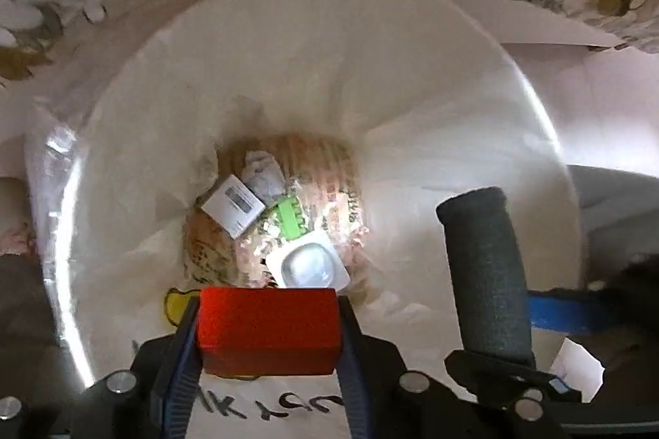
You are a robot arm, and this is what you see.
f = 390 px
| the red block measured length | 0.039 m |
| depth at the red block | 0.102 m |
